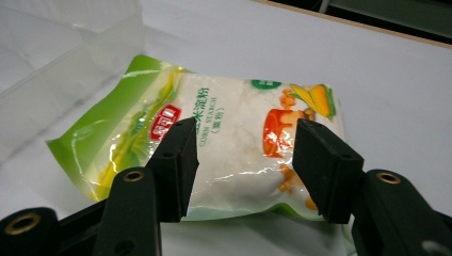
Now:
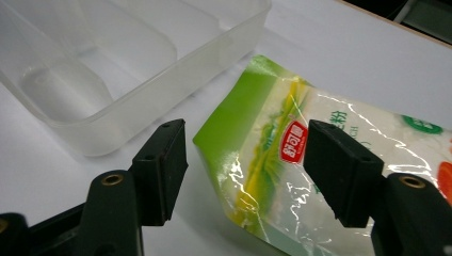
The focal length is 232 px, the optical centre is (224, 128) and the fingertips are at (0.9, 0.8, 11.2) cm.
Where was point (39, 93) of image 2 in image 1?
out of view
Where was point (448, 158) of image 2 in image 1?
[276, 105]
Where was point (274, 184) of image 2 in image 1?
[139, 160]
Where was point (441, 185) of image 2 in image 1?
[268, 127]
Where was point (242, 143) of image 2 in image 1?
[110, 132]
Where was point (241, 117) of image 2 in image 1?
[114, 111]
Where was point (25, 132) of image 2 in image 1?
out of view
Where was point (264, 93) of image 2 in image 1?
[144, 87]
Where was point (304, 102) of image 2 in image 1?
[178, 87]
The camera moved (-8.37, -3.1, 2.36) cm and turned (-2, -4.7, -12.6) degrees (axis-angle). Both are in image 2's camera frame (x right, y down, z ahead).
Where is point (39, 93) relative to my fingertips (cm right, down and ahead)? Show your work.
Same point in image 1: out of view, so can't triangulate
Depth ≈ 19.8 cm
Right of the camera ≈ -16.0 cm
Down from the camera ≈ -3.1 cm
Offset = (right, down, depth) - fingertips = (-16.0, -3.1, 19.8) - (0.9, 0.8, 11.2) = (-16.9, -3.9, 8.6) cm
Between the fingers? no
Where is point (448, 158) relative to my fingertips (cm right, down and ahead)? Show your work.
Same point in image 1: (276, 105)
Lens distortion: small
Without the rotation = (276, 105) rotated by (2, 4.7, 12.6) degrees = (301, 111)
Shift in x = 301 - 448 = -147 px
Pixels from centre = 301 - 224 = 77 px
Depth = (focal length × move right - pixels from centre × move ahead) / shift = (232 × (-8.37) - 77 × 2.36) / (-147) = (-1941.84 - 181.72) / (-147) = -2123.56 / (-147) = 14.4 cm
Right of the camera = (x - centre x) × depth / focal length = (448 - 224) × 14.4 / 232 = 13.9 cm
Down from the camera = (y - centre y) × depth / focal length = (158 - 128) × 14.4 / 232 = 1.9 cm
Offset = (right, down, depth) - fingertips = (13.9, 1.9, 14.4) - (0.9, 0.8, 11.2) = (13.0, 1.1, 3.2) cm
Between the fingers? no
